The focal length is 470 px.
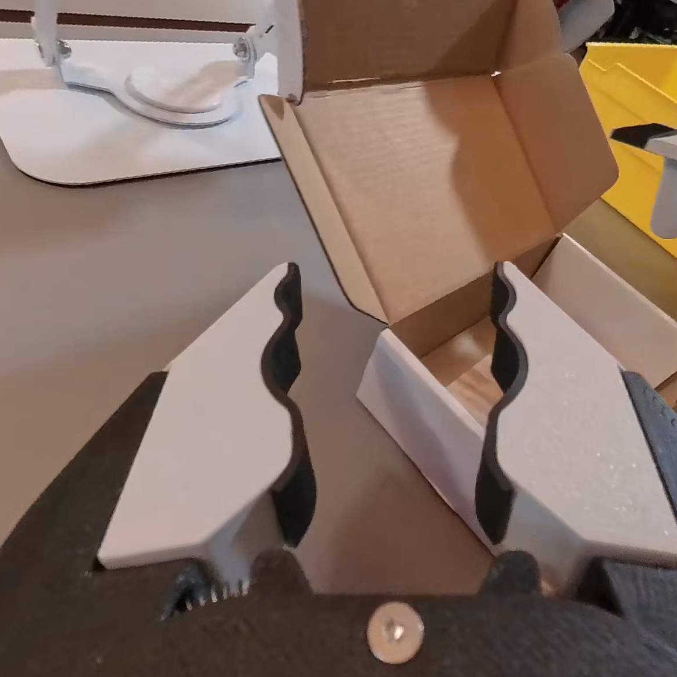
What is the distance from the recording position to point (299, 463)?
0.250ft

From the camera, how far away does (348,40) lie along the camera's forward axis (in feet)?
0.61

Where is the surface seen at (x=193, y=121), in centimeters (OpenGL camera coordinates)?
(-9.7, 15.2, -33.5)

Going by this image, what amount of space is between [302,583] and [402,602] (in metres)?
0.01

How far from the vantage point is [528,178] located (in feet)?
0.84

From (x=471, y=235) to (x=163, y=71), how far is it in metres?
0.28

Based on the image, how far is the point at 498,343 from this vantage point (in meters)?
0.10

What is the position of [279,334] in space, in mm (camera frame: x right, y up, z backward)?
(-12, 1, -105)

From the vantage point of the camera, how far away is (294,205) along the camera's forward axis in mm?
317

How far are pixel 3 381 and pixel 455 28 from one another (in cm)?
25.3

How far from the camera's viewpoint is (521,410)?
8.0 cm

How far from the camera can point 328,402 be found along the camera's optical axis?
231mm

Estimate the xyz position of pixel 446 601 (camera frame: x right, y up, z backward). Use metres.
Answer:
(0.013, -0.030, -0.053)

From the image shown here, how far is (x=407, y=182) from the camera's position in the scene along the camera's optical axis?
0.21 m

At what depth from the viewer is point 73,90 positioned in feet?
1.10
